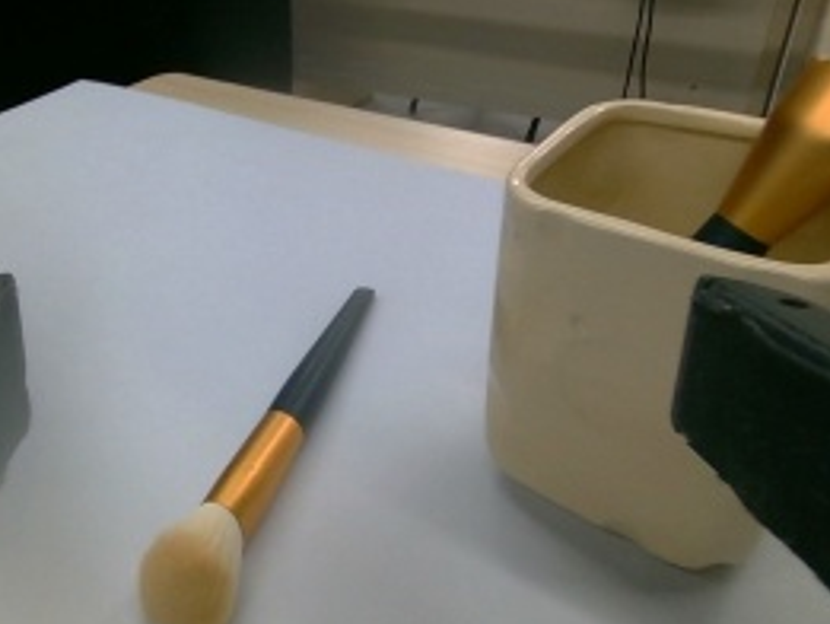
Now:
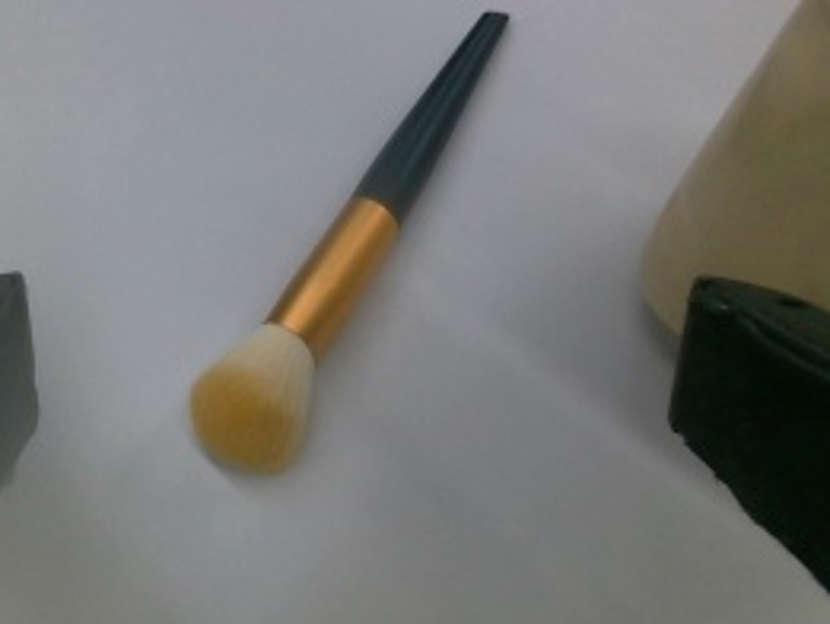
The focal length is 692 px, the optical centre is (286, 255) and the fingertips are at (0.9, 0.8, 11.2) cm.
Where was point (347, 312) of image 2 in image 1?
[268, 498]
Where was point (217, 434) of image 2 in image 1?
[164, 592]
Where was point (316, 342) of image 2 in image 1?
[244, 519]
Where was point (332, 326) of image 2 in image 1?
[256, 508]
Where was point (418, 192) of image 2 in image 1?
[317, 407]
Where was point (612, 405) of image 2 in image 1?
[488, 553]
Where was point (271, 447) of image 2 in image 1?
[210, 603]
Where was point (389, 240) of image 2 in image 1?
[298, 441]
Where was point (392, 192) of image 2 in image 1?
[298, 406]
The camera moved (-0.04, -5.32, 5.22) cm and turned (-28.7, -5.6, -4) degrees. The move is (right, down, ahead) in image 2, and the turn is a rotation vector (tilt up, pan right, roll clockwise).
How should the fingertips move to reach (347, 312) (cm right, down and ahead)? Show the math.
Match in image 1: (268, 498)
Lens distortion: small
Corrected for the turn = (268, 498) rotated by (28.7, 5.6, 4) degrees = (332, 142)
Parallax in y = 142 - 312 = -170 px
Pixels from centre = 142 - 255 = -113 px
Depth = (focal length * move down - pixels from centre * move ahead) / parallax = (692 * (-5.32) - (-113) * 5.22) / (-170) = (-3681.44 - (-589.86)) / (-170) = -3091.58 / (-170) = 18.2 cm
Right of the camera = (x - centre x) * depth / focal length = (347 - 286) * 18.2 / 692 = 1.6 cm
Down from the camera = (y - centre y) * depth / focal length = (312 - 255) * 18.2 / 692 = 1.5 cm
Offset = (right, down, depth) - fingertips = (1.6, 1.5, 18.2) - (0.9, 0.8, 11.2) = (0.7, 0.7, 7.0) cm
Would closing now pinch that exact spot? no
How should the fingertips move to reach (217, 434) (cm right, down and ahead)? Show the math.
Match in image 1: (164, 592)
Lens distortion: small
Corrected for the turn = (164, 592) rotated by (28.7, 5.6, 4) degrees = (233, 214)
Parallax in y = 214 - 434 = -220 px
Pixels from centre = 214 - 255 = -41 px
Depth = (focal length * move down - pixels from centre * move ahead) / parallax = (692 * (-5.32) - (-41) * 5.22) / (-220) = (-3681.44 - (-214.02)) / (-220) = -3467.42 / (-220) = 15.8 cm
Right of the camera = (x - centre x) * depth / focal length = (217 - 286) * 15.8 / 692 = -1.6 cm
Down from the camera = (y - centre y) * depth / focal length = (434 - 255) * 15.8 / 692 = 4.1 cm
Offset = (right, down, depth) - fingertips = (-1.6, 4.1, 15.8) - (0.9, 0.8, 11.2) = (-2.5, 3.3, 4.6) cm
Would closing now pinch that exact spot? no
